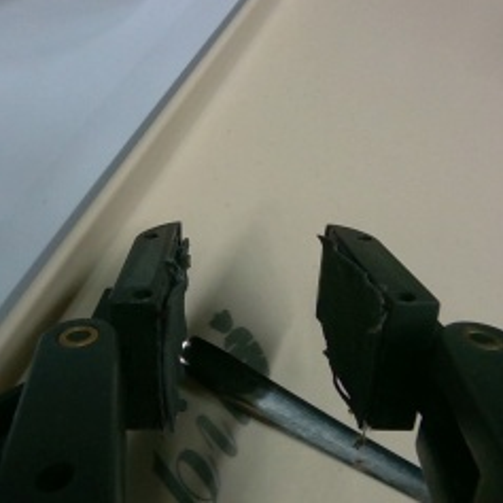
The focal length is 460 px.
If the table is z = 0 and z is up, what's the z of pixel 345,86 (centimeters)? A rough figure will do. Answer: 0 cm
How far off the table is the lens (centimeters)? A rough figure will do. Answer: 11 cm
